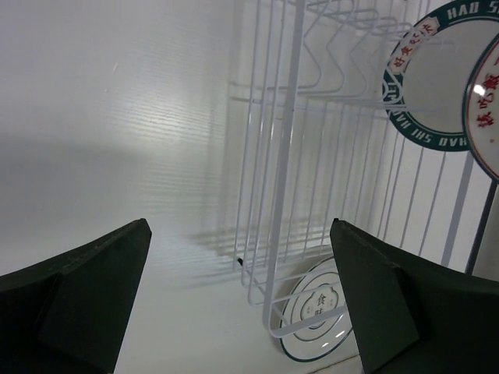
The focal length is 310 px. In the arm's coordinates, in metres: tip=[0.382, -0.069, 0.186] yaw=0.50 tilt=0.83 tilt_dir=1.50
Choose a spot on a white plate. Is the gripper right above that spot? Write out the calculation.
White plate: at (309, 344)
Spot straight below the gripper: (151, 175)
Gap right in the picture: about 0.227 m
Gap up in the picture: about -0.295 m
Picture right, in the arm's axes = (cos(yaw), sin(yaw)) = (cos(0.50), sin(0.50)) = (0.878, 0.479)
Picture up, in the arm's axes = (-sin(yaw), cos(yaw)) = (-0.479, 0.878)
Move = gap right * picture right + gap up * picture up = 0.227 * (0.878, 0.479) + (-0.295) * (-0.479, 0.878) = (0.341, -0.150) m
New position = tip + move = (0.382, -0.069) + (0.341, -0.150) = (0.723, -0.219) m
Distance to move = sqrt(0.341^2 + (-0.150)^2) = 0.373 m
Lined up (within 0.02 m)? 0.373 >= 0.02, so no
